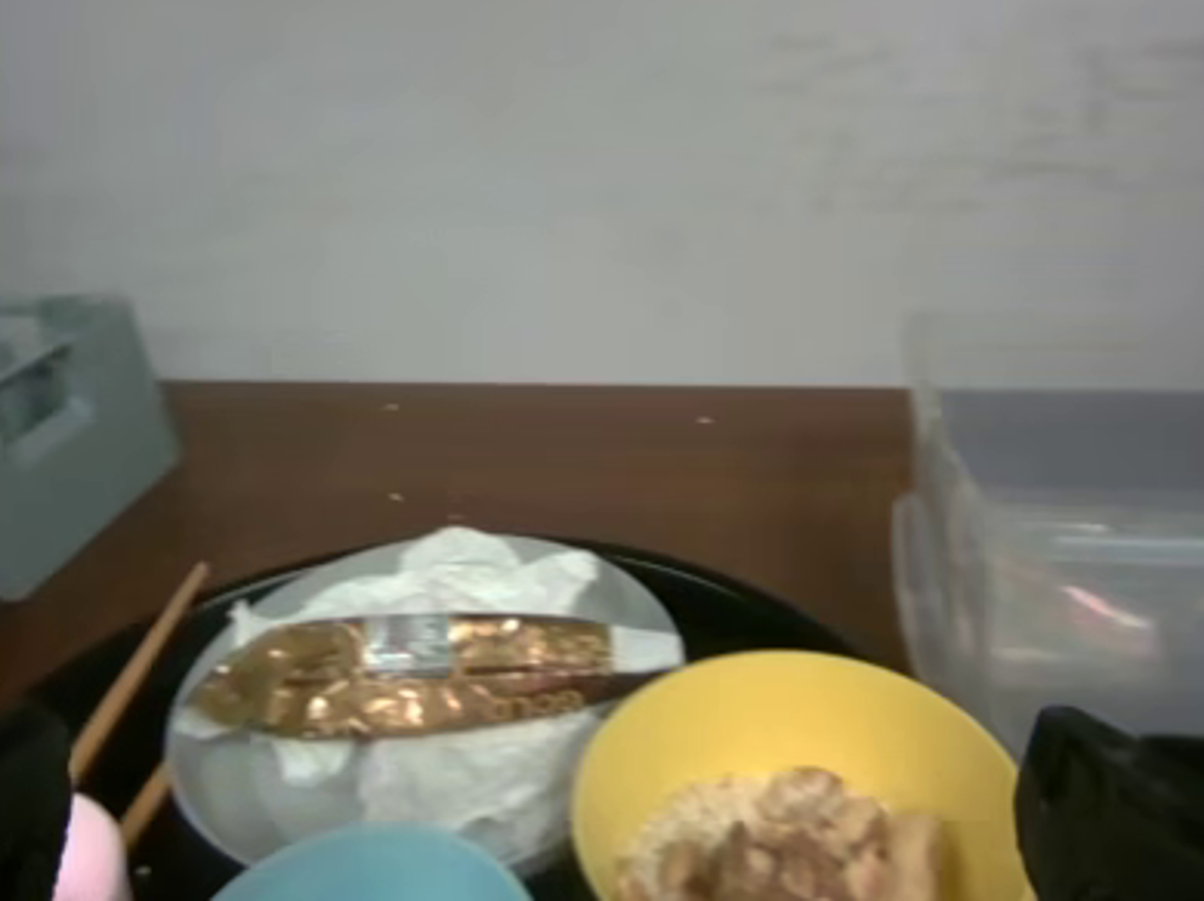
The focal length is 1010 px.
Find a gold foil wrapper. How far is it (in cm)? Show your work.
Location: (384, 677)
Edge pixels: (195, 688), (608, 664)
Span in the image = √((608 − 195)² + (688 − 664)²) = 414 px
Actual span ≈ 14.4 cm
Depth = focal length × actual span / span in the image = 1010 × 14.4 / 414 = 35.1 cm
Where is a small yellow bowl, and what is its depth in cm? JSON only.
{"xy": [764, 711], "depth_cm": 31.3}
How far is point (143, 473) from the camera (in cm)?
57.6
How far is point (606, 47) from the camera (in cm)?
56.6
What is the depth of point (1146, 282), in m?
0.55
